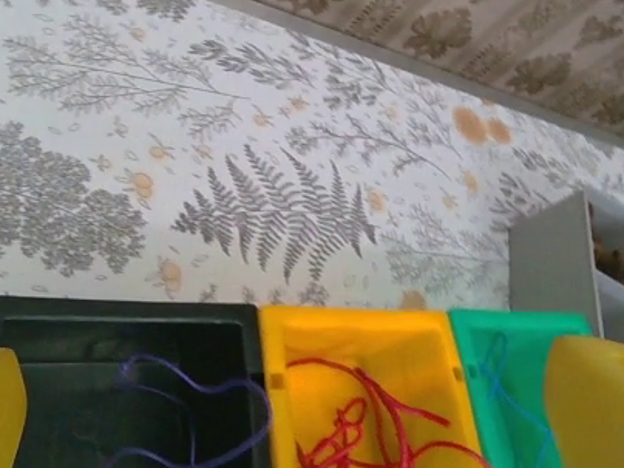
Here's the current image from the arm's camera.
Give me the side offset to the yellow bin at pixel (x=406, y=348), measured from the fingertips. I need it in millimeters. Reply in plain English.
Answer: Laterally, the yellow bin at pixel (x=406, y=348) lies away from the gripper tips by 76 mm to the right.
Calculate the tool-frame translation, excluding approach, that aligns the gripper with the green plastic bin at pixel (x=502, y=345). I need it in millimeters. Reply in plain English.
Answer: Aligning the claw with the green plastic bin at pixel (x=502, y=345) in gripper coordinates takes 147 mm to the right and 208 mm down.
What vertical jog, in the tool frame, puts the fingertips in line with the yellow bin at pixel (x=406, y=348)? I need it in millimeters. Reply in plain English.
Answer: For the arm to point straight at the yellow bin at pixel (x=406, y=348), its up/down shift in the end effector's frame is 180 mm down.
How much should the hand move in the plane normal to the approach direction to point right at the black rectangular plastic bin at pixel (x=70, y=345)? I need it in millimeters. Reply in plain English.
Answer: The sideways and vertical offset from the gripper's axis to the black rectangular plastic bin at pixel (x=70, y=345) is 93 mm to the left and 127 mm down.
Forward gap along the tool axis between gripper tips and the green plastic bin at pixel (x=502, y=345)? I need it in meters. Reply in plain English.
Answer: Along where the gripper points, the separation between its tips and the green plastic bin at pixel (x=502, y=345) is 0.223 m.
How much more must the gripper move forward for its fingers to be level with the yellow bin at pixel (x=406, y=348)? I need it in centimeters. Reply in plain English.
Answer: The remaining forward travel before the fingers are even with the yellow bin at pixel (x=406, y=348) is 19.2 cm.
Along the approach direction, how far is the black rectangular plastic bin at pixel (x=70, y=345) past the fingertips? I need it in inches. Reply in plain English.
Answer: The fingertips would draw even with the black rectangular plastic bin at pixel (x=70, y=345) after a forward move of 5.4 in.
